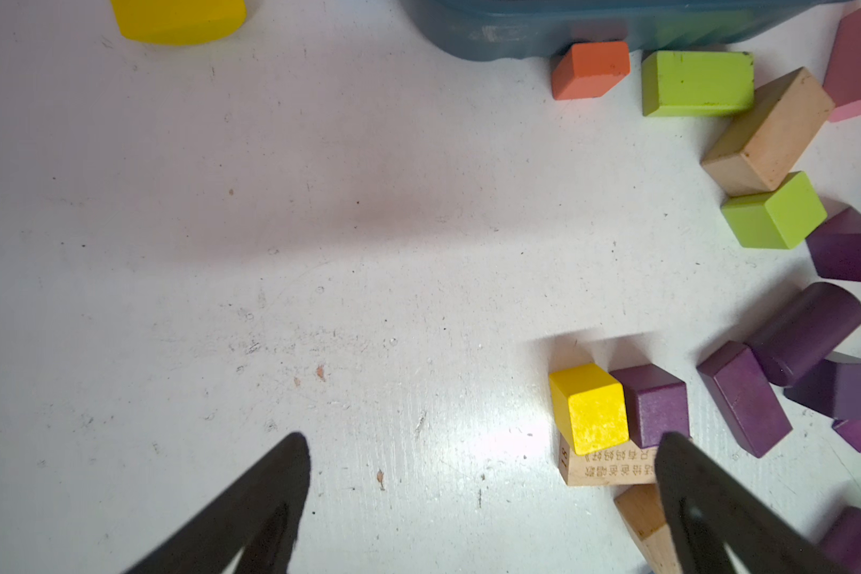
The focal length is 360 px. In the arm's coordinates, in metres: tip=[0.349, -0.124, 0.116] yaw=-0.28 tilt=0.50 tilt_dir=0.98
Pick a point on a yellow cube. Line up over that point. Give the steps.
Yellow cube: pixel (588, 400)
Where the gripper would land: (451, 353)
Error right in the image ≈ 0.064 m
Error up in the image ≈ -0.018 m
Image right, in the arm's axes = (cos(yaw), sin(yaw)) = (cos(-0.28), sin(-0.28)) = (0.961, -0.276)
Image up, in the arm's axes = (-sin(yaw), cos(yaw)) = (0.276, 0.961)
Move = error right * image right + error up * image up = 0.064 * (0.961, -0.276) + (-0.018) * (0.276, 0.961) = (0.057, -0.035) m
Goal = tip + move = (0.349, -0.124) + (0.057, -0.035) = (0.406, -0.159) m
Distance to move = sqrt(0.057^2 + (-0.035)^2) = 0.067 m
Lined up already (within 0.02 m)? 0.067 >= 0.02, so no
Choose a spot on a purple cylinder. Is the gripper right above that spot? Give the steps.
Purple cylinder: pixel (808, 327)
Where the gripper would land: (451, 353)
Error right in the image ≈ 0.198 m
Error up in the image ≈ 0.010 m
Image right, in the arm's axes = (cos(yaw), sin(yaw)) = (cos(-0.28), sin(-0.28)) = (0.961, -0.276)
Image up, in the arm's axes = (-sin(yaw), cos(yaw)) = (0.276, 0.961)
Move = error right * image right + error up * image up = 0.198 * (0.961, -0.276) + 0.010 * (0.276, 0.961) = (0.193, -0.045) m
Goal = tip + move = (0.349, -0.124) + (0.193, -0.045) = (0.542, -0.169) m
Distance to move = sqrt(0.193^2 + (-0.045)^2) = 0.198 m
Lined up (within 0.02 m)? 0.198 >= 0.02, so no
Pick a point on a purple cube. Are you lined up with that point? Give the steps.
Purple cube: pixel (652, 389)
Where the gripper would land: (451, 353)
Error right in the image ≈ 0.100 m
Error up in the image ≈ -0.015 m
Image right, in the arm's axes = (cos(yaw), sin(yaw)) = (cos(-0.28), sin(-0.28)) = (0.961, -0.276)
Image up, in the arm's axes = (-sin(yaw), cos(yaw)) = (0.276, 0.961)
Move = error right * image right + error up * image up = 0.100 * (0.961, -0.276) + (-0.015) * (0.276, 0.961) = (0.092, -0.042) m
Goal = tip + move = (0.349, -0.124) + (0.092, -0.042) = (0.441, -0.166) m
Distance to move = sqrt(0.092^2 + (-0.042)^2) = 0.101 m
Lined up (within 0.02 m)? 0.101 >= 0.02, so no
